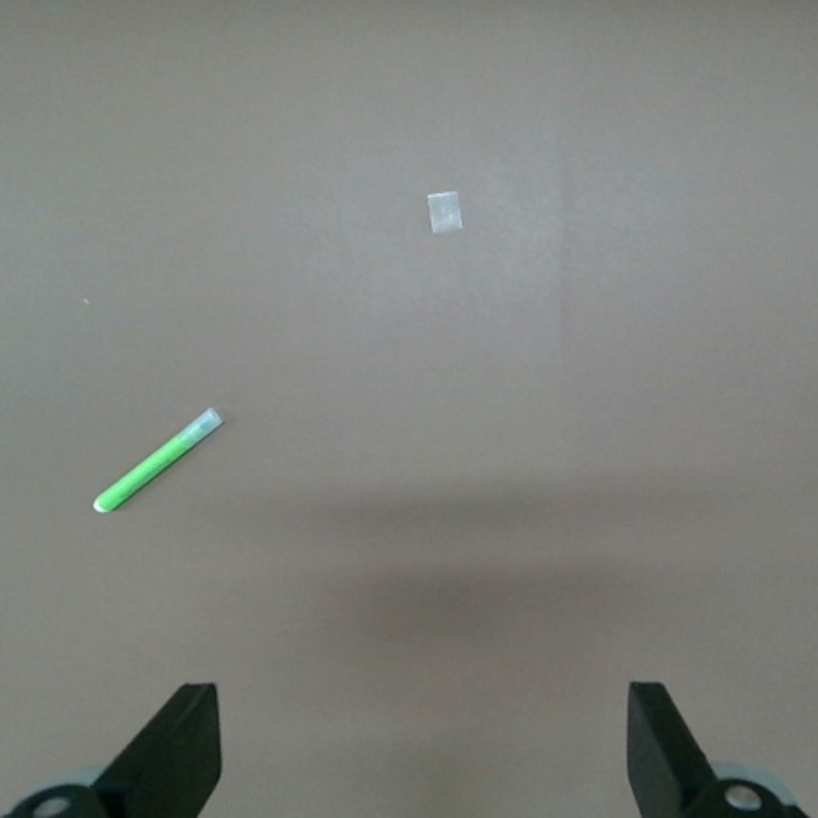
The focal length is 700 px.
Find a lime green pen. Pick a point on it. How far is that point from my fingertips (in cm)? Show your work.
Where the fingertips would meet: pixel (425, 697), depth ≈ 16.4 cm
Lime green pen: pixel (206, 423), depth ≈ 57.5 cm
Ahead = object depth - fingertip depth = 57.5 - 16.4 = 41.1 cm
Right of the fingertips ≈ -20.8 cm
Down from the fingertips ≈ -7.2 cm
Total distance = sqrt(ahead^2 + right^2 + down^2) = sqrt(41.1^2 + (-20.8)^2 + (-7.2)^2) = 46.6 cm
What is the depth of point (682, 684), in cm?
59.5
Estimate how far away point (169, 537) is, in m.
0.593
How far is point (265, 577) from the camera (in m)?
0.595
